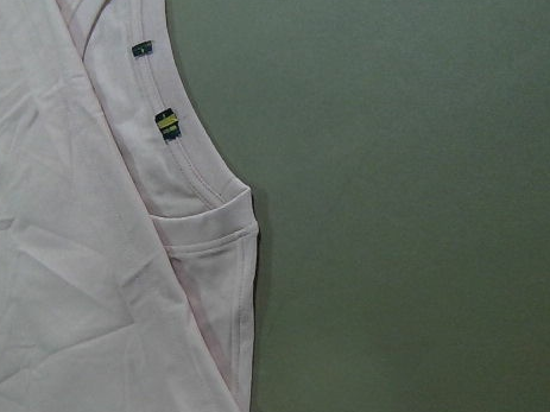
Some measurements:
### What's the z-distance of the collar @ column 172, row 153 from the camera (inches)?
12.6

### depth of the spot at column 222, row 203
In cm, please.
30.8

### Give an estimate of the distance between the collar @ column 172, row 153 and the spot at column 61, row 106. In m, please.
0.082

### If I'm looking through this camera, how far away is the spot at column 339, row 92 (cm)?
29.5

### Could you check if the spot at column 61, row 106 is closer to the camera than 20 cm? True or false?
False

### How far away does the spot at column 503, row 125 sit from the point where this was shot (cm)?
26.8

